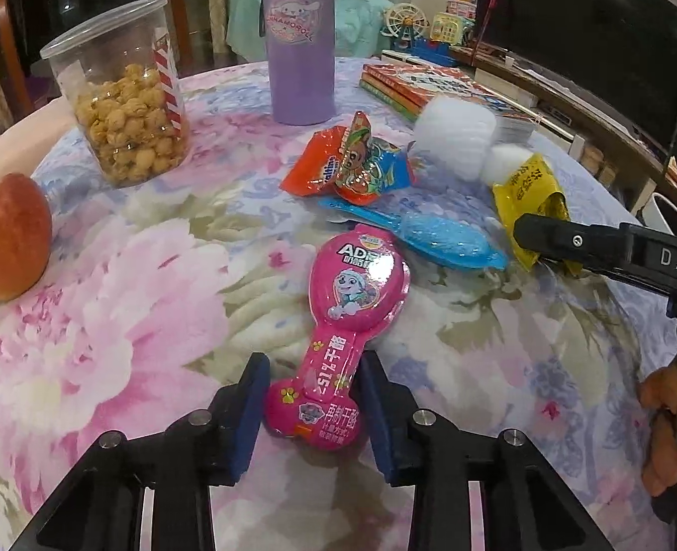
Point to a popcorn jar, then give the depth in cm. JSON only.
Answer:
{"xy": [120, 98], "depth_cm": 15.6}

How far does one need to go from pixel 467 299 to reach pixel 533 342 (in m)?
0.04

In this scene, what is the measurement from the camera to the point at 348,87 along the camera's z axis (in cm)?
34.6

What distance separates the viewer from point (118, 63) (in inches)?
5.33

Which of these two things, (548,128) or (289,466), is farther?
(548,128)

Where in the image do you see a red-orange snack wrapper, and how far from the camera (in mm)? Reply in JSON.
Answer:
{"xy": [351, 163], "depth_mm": 178}

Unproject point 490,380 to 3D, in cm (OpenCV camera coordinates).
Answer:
(6.8, 4.5, 11.9)

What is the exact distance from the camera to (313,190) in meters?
0.19

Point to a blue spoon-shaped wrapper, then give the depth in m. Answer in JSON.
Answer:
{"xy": [431, 234], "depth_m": 0.150}

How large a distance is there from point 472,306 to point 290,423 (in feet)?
0.33

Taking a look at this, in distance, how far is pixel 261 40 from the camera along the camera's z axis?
57.55 inches

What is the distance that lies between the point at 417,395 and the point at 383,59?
6.251 feet

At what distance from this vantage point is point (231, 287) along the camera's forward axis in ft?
0.47

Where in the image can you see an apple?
[2, 239]

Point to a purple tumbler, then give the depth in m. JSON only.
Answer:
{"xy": [298, 37], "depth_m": 0.202}

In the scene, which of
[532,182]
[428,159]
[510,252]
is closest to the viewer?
[532,182]

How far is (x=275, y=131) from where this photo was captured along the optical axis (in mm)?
256

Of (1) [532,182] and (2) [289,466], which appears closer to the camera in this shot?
(2) [289,466]

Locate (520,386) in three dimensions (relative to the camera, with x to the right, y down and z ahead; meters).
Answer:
(0.085, 0.049, 0.118)

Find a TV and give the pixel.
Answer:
(592, 27)

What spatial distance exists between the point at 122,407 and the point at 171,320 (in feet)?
0.16

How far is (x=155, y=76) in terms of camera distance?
0.16 meters

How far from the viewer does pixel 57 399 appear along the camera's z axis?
0.09 meters
